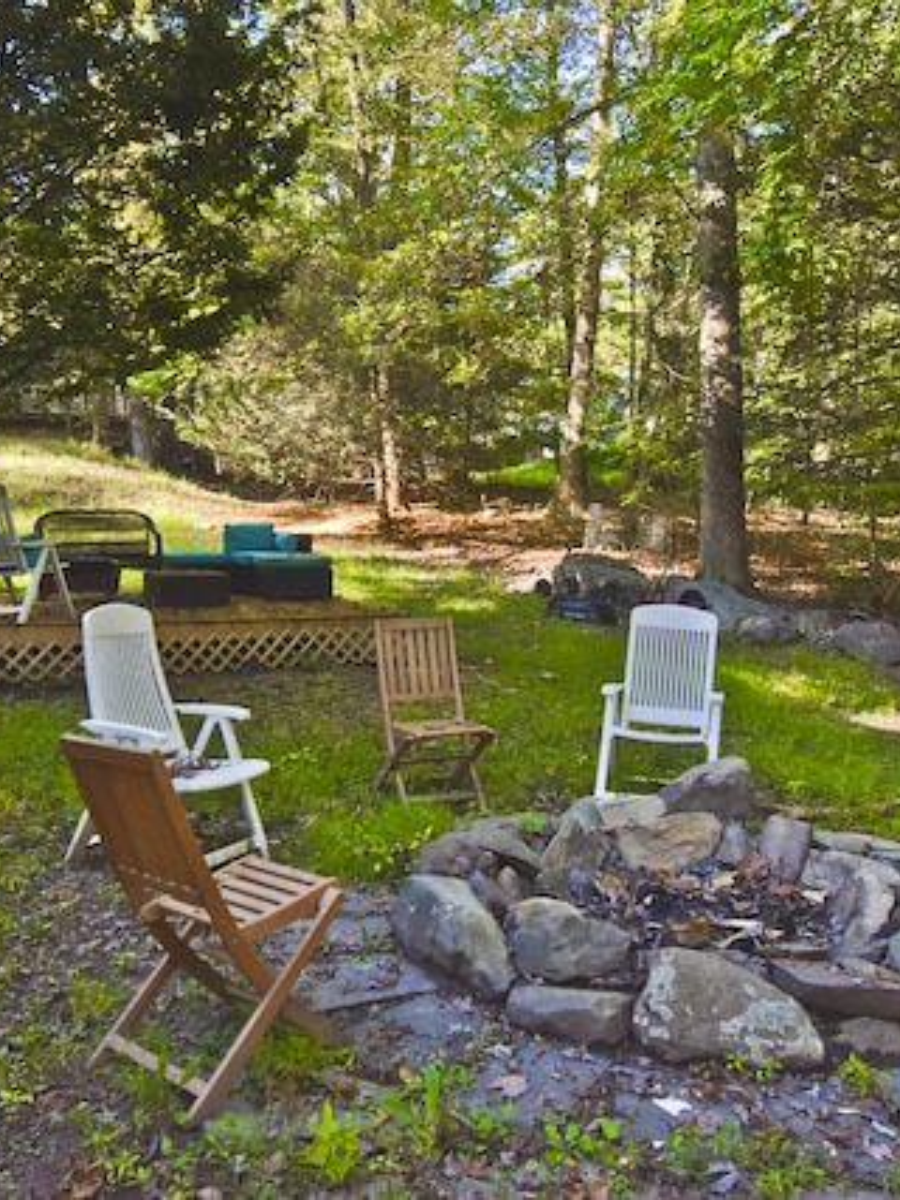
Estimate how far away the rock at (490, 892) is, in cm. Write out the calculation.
Endpoints: (468, 872), (506, 918)
Physical size ≈ 23.6 cm
Apparent size = sqrt((506 - 468)^2 + (918 - 872)^2) = 60 px
Focal length ≈ 1060 px
Depth = focal length * physical size / apparent size = 1060 * 23.6 / 60 = 416.9 cm
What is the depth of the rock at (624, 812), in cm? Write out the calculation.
Endpoints: (598, 814), (666, 807)
Physical size ≈ 31.4 cm
Apparent size = sqrt((666 - 598)^2 + (814 - 807)^2) = 68 px
Depth = focal length * physical size / apparent size = 1060 * 31.4 / 68 = 489.5 cm
